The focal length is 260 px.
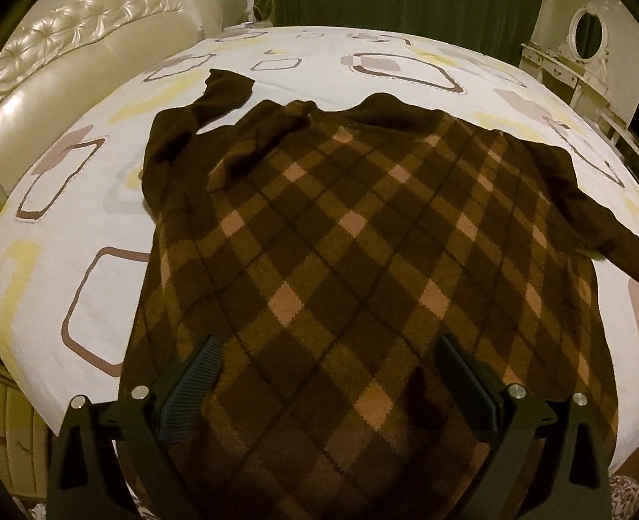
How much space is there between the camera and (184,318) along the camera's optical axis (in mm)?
123

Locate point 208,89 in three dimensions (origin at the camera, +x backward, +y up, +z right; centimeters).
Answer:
(-33.1, 27.8, -18.3)

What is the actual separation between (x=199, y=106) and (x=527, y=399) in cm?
40.7

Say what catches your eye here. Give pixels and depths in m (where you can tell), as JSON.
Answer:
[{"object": "dark green curtain", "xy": [411, 1]}, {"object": "padded cream headboard", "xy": [70, 62]}, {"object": "bed sheet", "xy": [83, 214]}, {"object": "brown sweater", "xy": [348, 241], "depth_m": 0.162}, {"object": "oval mirror", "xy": [586, 35]}]

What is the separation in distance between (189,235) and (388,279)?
5.21 inches

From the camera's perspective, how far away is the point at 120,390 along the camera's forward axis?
0.108 metres

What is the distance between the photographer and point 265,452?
0.094 m

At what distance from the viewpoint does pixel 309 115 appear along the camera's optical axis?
0.811 feet

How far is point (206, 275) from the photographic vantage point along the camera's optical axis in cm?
14.7

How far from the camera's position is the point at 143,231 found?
182 millimetres

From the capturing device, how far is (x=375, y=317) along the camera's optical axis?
134 mm

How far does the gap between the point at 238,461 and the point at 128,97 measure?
78.1cm

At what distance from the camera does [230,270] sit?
152mm

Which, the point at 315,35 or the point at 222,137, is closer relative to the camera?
the point at 222,137

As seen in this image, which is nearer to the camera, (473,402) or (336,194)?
(473,402)

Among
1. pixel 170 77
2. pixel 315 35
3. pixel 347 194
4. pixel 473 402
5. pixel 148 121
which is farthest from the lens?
pixel 315 35

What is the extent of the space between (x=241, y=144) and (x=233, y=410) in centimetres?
19.7

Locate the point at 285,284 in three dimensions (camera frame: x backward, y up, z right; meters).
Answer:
(-0.146, -0.014, -0.019)
